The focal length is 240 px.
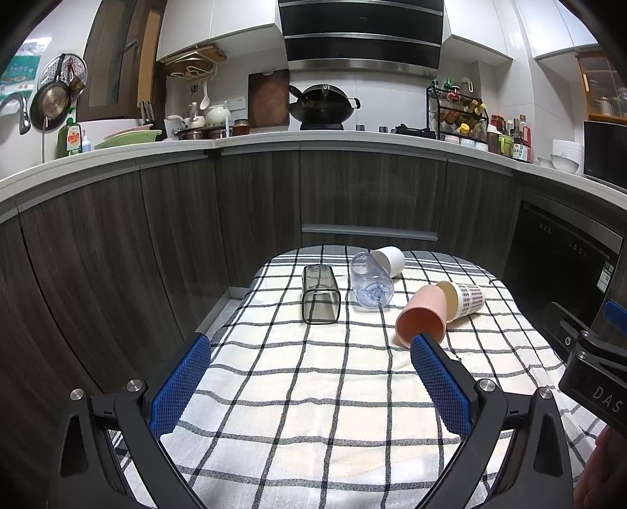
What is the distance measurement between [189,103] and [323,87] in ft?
3.355

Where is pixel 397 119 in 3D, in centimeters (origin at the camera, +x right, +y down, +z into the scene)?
(50.9, -82.9, 125.3)

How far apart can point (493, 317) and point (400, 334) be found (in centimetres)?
22.6

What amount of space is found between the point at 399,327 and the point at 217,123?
1463mm

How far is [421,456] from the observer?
0.162m

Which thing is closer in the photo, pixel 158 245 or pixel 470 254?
pixel 158 245

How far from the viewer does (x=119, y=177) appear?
46.5 cm

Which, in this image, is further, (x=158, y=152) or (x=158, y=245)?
(x=158, y=245)

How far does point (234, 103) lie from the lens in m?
1.304

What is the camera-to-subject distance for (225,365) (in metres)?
0.282

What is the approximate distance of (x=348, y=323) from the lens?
377 mm

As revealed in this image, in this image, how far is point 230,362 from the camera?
0.289 meters

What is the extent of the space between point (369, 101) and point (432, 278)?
122.8cm

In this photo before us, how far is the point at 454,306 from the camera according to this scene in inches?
13.34

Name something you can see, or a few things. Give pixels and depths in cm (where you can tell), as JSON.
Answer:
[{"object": "white cup", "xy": [390, 260], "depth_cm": 46.6}, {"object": "clear cup", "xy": [371, 281]}, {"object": "smoky square cup", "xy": [320, 300], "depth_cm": 36.9}]

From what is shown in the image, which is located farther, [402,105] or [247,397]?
[402,105]

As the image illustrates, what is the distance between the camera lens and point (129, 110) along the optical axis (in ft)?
2.896

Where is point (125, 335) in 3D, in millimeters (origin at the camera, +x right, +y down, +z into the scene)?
(-531, 221, 503)
